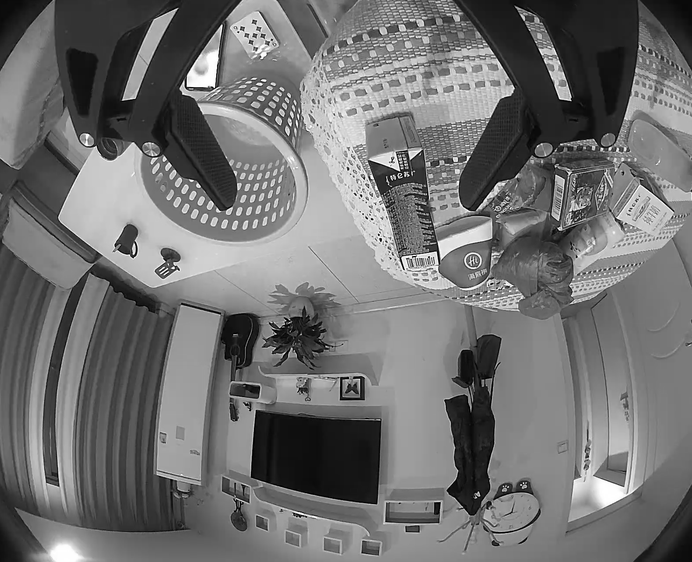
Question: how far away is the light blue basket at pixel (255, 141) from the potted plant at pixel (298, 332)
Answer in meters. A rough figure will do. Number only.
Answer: 1.5

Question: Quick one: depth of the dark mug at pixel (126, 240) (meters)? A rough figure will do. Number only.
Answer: 0.7

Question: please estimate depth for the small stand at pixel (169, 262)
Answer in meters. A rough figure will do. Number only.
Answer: 0.9

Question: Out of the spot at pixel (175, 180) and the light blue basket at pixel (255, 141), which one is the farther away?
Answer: light blue basket at pixel (255, 141)

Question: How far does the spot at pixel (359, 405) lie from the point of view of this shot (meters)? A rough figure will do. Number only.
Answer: 1.8

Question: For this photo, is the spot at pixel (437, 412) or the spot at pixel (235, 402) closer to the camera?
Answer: spot at pixel (437, 412)

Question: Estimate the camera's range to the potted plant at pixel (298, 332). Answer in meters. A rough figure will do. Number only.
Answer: 1.9

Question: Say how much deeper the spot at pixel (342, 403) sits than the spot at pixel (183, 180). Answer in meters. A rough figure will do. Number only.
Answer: 1.5

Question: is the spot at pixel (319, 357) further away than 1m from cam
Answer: yes

